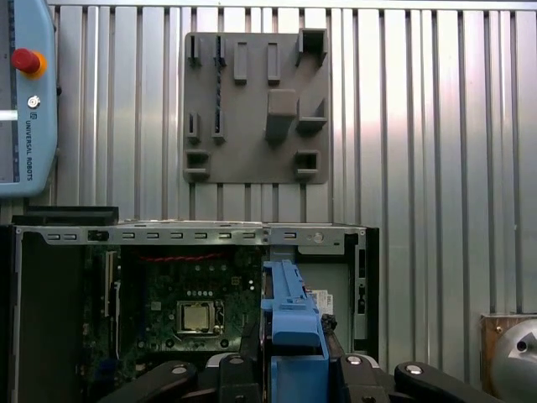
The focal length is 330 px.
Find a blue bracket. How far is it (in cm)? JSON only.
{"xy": [299, 377], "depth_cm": 12.0}
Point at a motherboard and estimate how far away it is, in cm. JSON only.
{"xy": [161, 304], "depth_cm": 45.4}
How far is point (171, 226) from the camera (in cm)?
32.7
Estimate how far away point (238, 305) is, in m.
0.457
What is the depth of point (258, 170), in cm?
47.3
